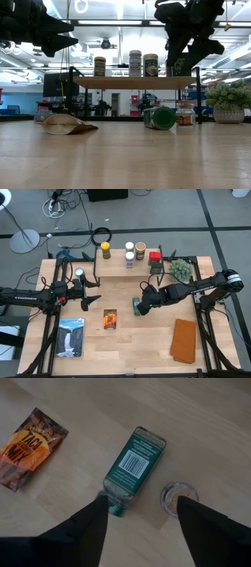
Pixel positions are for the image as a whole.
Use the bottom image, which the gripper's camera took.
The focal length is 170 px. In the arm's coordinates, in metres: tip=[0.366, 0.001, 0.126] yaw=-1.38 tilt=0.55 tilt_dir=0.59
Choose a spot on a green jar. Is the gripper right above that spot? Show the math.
Green jar: at (133, 470)
Where the gripper would land: (156, 500)
Error right in the picture ≈ -0.023 m
Error up in the picture ≈ 0.035 m
Picture right, in the arm's axes = (cos(yaw), sin(yaw)) = (cos(-1.38), sin(-1.38)) = (0.190, -0.982)
Picture up, in the arm's axes = (-sin(yaw), cos(yaw)) = (0.982, 0.190)
Move = error right * picture right + error up * picture up = -0.023 * (0.190, -0.982) + 0.035 * (0.982, 0.190) = (0.030, 0.029) m
Goal = tip + move = (0.366, 0.001) + (0.030, 0.029) = (0.396, 0.030) m
Length of the move = sqrt(0.030^2 + 0.029^2) = 0.042 m
Lined up (within 0.02 m)? 0.042 >= 0.02, so no
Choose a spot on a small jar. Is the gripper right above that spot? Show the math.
Small jar: at (171, 494)
Where the gripper would land: (156, 500)
Error right in the picture ≈ 0.020 m
Error up in the picture ≈ 0.007 m
Picture right, in the arm's axes = (cos(yaw), sin(yaw)) = (cos(-1.38), sin(-1.38)) = (0.190, -0.982)
Picture up, in the arm's axes = (-sin(yaw), cos(yaw)) = (0.982, 0.190)
Move = error right * picture right + error up * picture up = 0.020 * (0.190, -0.982) + 0.007 * (0.982, 0.190) = (0.011, -0.018) m
Goal = tip + move = (0.366, 0.001) + (0.011, -0.018) = (0.377, -0.017) m
Length of the move = sqrt(0.011^2 + (-0.018)^2) = 0.021 m
Lined up (within 0.02 m)? 0.021 >= 0.02, so no
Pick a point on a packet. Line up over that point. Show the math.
Packet: at (24, 447)
Where the gripper would land: (156, 500)
Error right in the picture ≈ -0.200 m
Error up in the picture ≈ 0.081 m
Picture right, in the arm's axes = (cos(yaw), sin(yaw)) = (cos(-1.38), sin(-1.38)) = (0.190, -0.982)
Picture up, in the arm's axes = (-sin(yaw), cos(yaw)) = (0.982, 0.190)
Move = error right * picture right + error up * picture up = -0.200 * (0.190, -0.982) + 0.081 * (0.982, 0.190) = (0.042, 0.212) m
Goal = tip + move = (0.366, 0.001) + (0.042, 0.212) = (0.408, 0.213) m
Length of the move = sqrt(0.042^2 + 0.212^2) = 0.216 m
Lined up before moving (within 0.02 m)? 0.216 >= 0.02, so no
